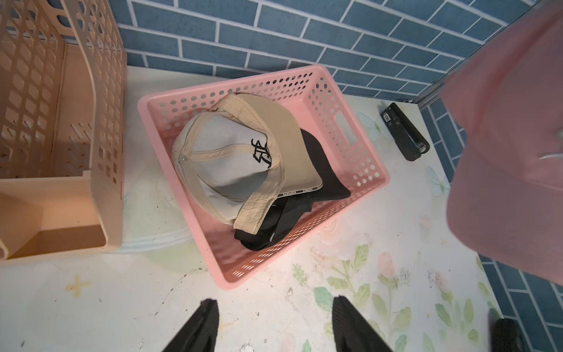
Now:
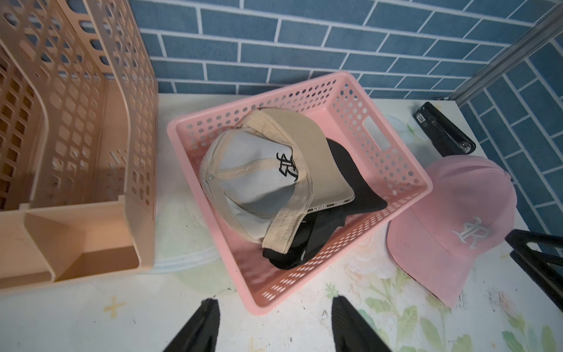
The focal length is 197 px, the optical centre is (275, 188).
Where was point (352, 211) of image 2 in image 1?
[319, 198]
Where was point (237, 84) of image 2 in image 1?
[215, 66]
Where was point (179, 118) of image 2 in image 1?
[152, 95]
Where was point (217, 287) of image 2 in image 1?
[188, 267]
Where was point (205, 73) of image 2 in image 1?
[180, 50]
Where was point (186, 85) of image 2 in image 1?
[159, 60]
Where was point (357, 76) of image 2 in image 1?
[333, 71]
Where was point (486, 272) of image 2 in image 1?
[428, 255]
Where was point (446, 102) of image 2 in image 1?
[409, 105]
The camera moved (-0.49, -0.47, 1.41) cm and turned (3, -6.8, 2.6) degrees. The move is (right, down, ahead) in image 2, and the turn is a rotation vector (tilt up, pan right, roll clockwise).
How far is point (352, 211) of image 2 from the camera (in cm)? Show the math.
Same point in image 1: (319, 198)
Lens distortion: small
Corrected for the turn = (319, 198) rotated by (-3, 6.8, -2.6) degrees = (345, 206)
Parallax in x = 345 - 352 = -7 px, too small to triangulate
Estimated depth ~ 30.3 cm
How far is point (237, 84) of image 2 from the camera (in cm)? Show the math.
Same point in image 1: (215, 66)
Lens distortion: small, but non-square pixels can throw off triangulation
Estimated depth ~ 41.8 cm
